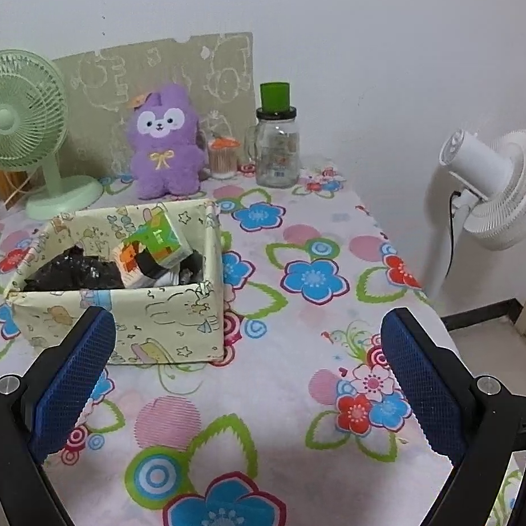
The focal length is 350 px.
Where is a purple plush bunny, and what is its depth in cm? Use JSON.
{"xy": [169, 159], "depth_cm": 61.1}
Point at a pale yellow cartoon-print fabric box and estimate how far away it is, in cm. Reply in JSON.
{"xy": [162, 323], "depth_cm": 27.7}
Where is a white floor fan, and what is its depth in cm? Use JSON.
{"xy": [508, 177], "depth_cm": 59.3}
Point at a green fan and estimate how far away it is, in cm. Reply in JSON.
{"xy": [13, 112], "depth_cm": 45.1}
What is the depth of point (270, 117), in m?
0.583
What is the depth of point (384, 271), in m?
0.410
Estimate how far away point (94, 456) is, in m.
0.217
